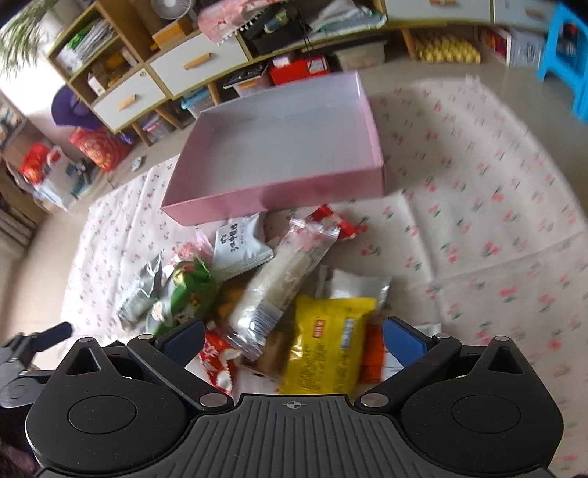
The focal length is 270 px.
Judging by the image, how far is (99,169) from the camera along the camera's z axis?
1.305 m

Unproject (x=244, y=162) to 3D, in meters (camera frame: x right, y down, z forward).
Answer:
(-0.069, -0.123, 0.352)

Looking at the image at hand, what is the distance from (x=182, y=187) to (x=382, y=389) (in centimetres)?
34.8

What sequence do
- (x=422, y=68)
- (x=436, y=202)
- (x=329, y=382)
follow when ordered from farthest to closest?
(x=422, y=68), (x=436, y=202), (x=329, y=382)

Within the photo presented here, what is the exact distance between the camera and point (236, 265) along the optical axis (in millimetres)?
244

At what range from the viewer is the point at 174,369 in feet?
0.226

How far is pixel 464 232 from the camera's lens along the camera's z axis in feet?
0.716

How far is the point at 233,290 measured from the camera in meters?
0.244

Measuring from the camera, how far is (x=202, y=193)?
0.351 metres

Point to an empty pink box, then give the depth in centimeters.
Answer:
(279, 198), 27.3 centimeters

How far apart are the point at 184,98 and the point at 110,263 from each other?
38.40 inches

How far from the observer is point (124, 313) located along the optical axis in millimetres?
268

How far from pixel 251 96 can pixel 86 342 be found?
376 mm

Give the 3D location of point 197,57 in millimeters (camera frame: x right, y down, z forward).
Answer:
(-371, -747, 802)

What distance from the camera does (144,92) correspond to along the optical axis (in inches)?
35.20

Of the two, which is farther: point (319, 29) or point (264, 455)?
point (319, 29)

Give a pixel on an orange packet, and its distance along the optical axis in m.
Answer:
(371, 349), 0.196 m

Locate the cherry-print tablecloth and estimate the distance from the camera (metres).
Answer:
(477, 228), 0.215 metres

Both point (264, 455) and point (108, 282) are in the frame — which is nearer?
point (264, 455)

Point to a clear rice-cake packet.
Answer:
(283, 283)

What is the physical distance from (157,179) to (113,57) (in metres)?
1.055

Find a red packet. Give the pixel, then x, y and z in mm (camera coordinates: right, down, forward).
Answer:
(217, 366), at (-63, 91, 204)

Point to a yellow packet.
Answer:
(327, 342)
